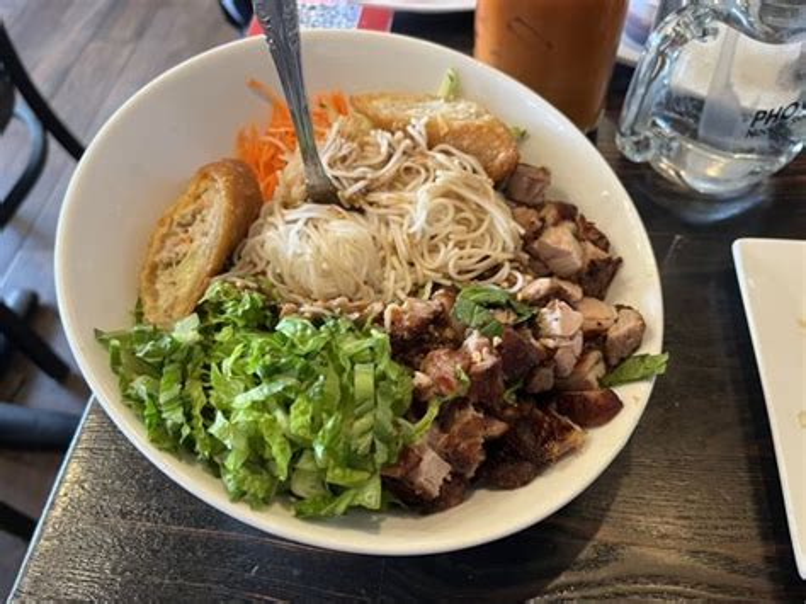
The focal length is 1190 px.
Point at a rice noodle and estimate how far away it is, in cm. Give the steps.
Pixel: (385, 222)
Endpoints: (242, 245), (507, 208)
Size in the image = √((507 − 242)² + (245 − 208)²) = 268 px
True size ≈ 11.1 cm
Distance from the camera = focal length × true size ÷ size in the image = 1190 × 11.1 ÷ 268 = 49.3 cm
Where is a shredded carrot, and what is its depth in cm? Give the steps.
Pixel: (281, 133)
Endpoints: (247, 162), (337, 91)
Size in the image = √((337 − 247)² + (162 − 91)²) = 115 px
True size ≈ 5.1 cm
Distance from the camera = focal length × true size ÷ size in the image = 1190 × 5.1 ÷ 115 = 52.8 cm
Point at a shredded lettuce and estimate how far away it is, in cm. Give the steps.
Pixel: (271, 398)
Endpoints: (97, 337), (410, 443)
Size in the image = √((410 − 97)² + (443 − 337)²) = 330 px
True size ≈ 11.3 cm
Distance from the camera = focal length × true size ÷ size in the image = 1190 × 11.3 ÷ 330 = 40.7 cm
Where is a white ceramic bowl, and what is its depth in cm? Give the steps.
Pixel: (204, 133)
Endpoints: (87, 153), (648, 393)
Size in the image = √((648 − 87)² + (393 − 153)²) = 610 px
True size ≈ 25.1 cm
Distance from the camera = focal length × true size ÷ size in the image = 1190 × 25.1 ÷ 610 = 49.0 cm
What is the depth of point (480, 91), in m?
0.530
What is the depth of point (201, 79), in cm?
51.4
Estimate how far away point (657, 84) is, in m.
0.515
